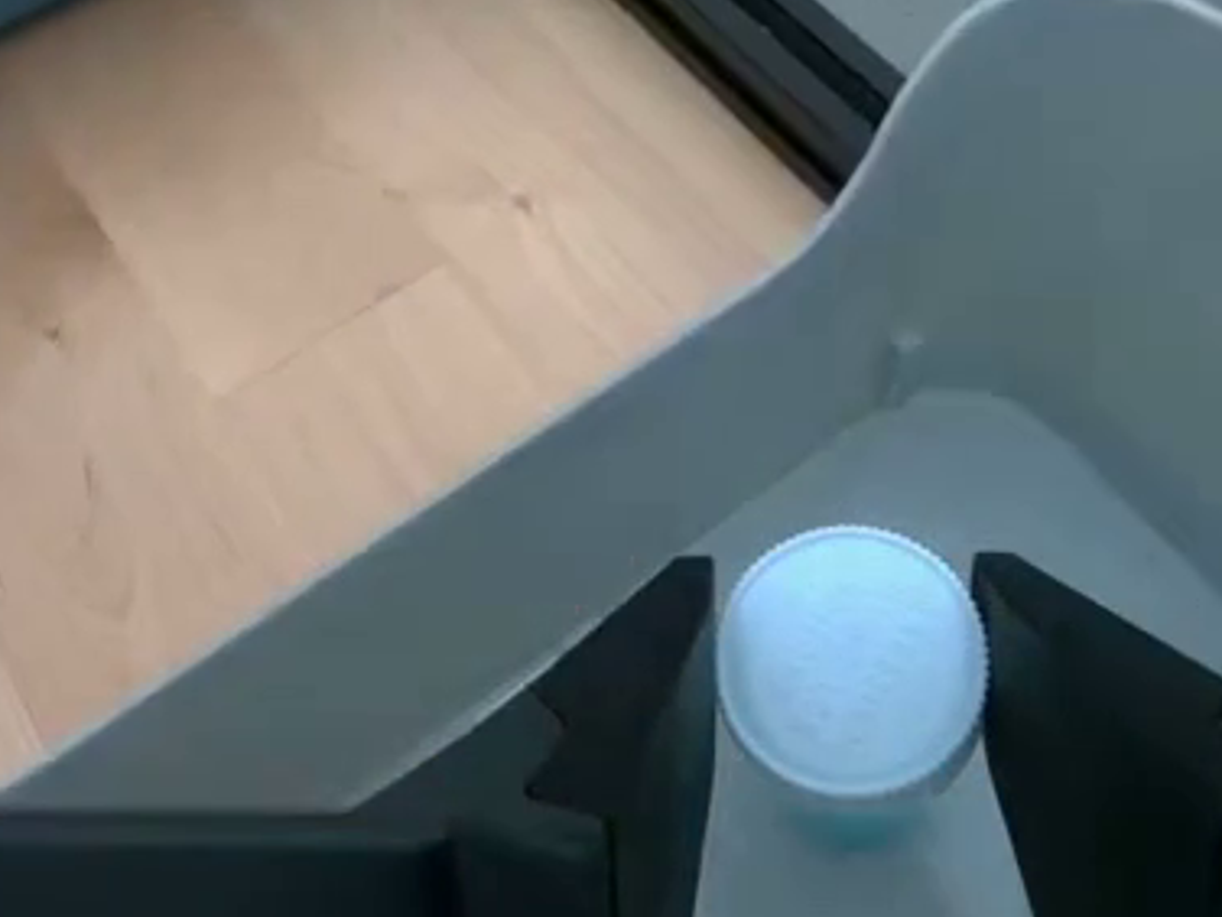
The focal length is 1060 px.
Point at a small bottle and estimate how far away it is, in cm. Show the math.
Position in the image: (849, 674)
Edges: (853, 528), (853, 801)
Size in pixels = 801 − 528 = 273 px
Actual size ≈ 2.5 cm
Depth = focal length × actual size / size in pixels = 1060 × 2.5 / 273 = 9.7 cm
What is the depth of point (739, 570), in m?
0.166
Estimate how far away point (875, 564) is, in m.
0.100
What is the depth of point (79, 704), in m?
0.161
